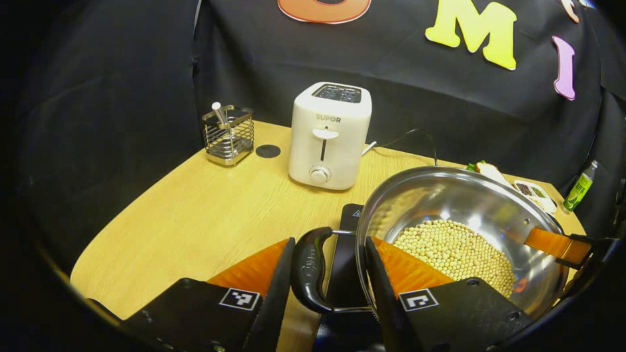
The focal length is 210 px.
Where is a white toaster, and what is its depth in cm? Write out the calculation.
Location: (330, 119)
Endpoints: (292, 128), (364, 141)
Size in the image = sqrt((364 - 292)**2 + (141 - 128)**2) = 73 px
Actual size ~ 11.6 cm
Depth = focal length * actual size / size in the image = 210 * 11.6 / 73 = 33.4 cm
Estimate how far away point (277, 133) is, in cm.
55.7
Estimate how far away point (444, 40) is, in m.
0.518
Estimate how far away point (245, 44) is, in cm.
59.9
